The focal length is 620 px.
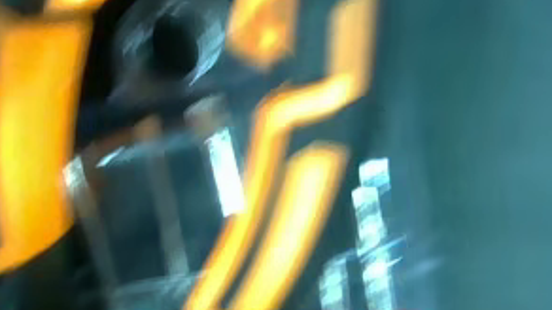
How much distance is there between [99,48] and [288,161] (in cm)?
4.9

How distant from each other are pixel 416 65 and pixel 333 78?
0.031 metres

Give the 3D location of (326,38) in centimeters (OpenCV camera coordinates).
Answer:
(0.7, -1.7, 9.6)

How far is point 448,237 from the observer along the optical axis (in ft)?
0.424

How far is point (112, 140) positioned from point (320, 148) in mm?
46

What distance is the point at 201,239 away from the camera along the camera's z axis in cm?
12.4

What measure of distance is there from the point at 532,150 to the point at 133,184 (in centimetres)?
7.5

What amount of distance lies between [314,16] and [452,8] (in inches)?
1.32

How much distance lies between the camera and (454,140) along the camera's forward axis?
124 millimetres

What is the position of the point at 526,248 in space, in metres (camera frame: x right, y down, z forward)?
(0.048, 0.019, 0.129)

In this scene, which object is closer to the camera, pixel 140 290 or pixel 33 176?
pixel 33 176

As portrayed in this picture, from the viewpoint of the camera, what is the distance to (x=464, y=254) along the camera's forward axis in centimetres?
13.0

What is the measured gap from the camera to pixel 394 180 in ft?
0.416

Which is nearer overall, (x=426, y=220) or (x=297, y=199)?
(x=297, y=199)

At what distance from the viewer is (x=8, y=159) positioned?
0.296ft

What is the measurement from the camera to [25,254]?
93 mm

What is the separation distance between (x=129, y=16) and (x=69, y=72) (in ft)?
0.091

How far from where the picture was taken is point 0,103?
8.9cm

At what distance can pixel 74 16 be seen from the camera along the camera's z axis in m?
0.094

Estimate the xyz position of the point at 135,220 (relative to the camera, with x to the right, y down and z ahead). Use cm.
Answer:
(-2.8, 1.3, 12.1)

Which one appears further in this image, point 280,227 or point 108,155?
point 108,155
